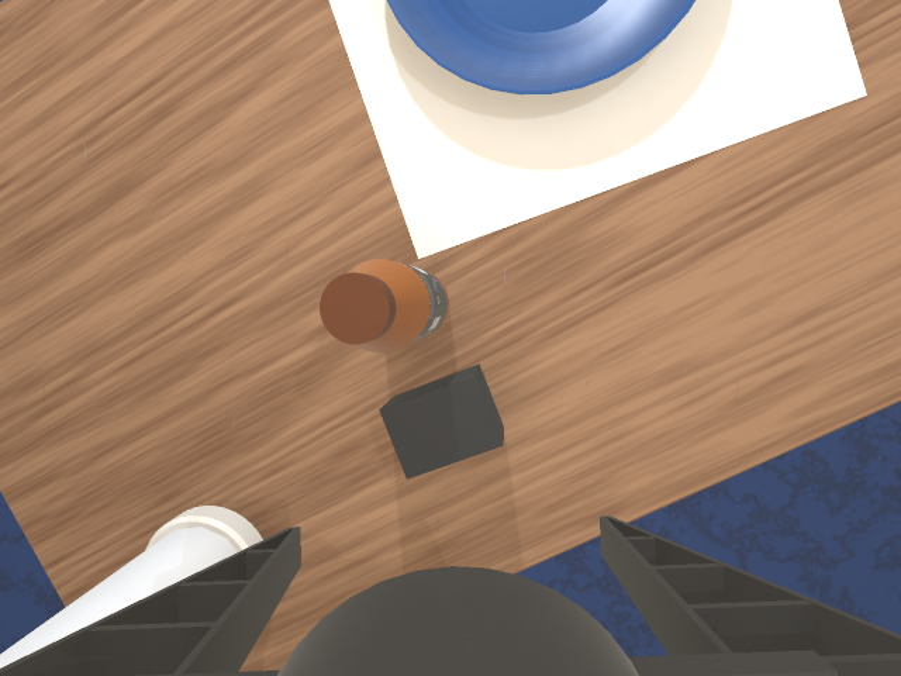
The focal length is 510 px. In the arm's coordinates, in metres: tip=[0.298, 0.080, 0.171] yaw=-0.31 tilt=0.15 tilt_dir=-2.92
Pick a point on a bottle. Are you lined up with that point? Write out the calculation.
Bottle: at (376, 307)
Going straight down, the gripper lands at: (480, 416)
Error right in the image ≈ -0.036 m
Error up in the image ≈ 0.069 m
Image right, in the arm's axes = (cos(yaw), sin(yaw)) = (cos(-0.31), sin(-0.31)) = (0.952, -0.305)
Image up, in the arm's axes = (-sin(yaw), cos(yaw)) = (0.305, 0.952)
Move = error right * image right + error up * image up = -0.036 * (0.952, -0.305) + 0.069 * (0.305, 0.952) = (-0.013, 0.077) m
Target = tip + move = (0.298, 0.080) + (-0.013, 0.077) = (0.285, 0.157) m
Length of the move = sqrt((-0.013)^2 + 0.077^2) = 0.078 m
Lined up (within 0.02 m)? 0.078 >= 0.02, so no
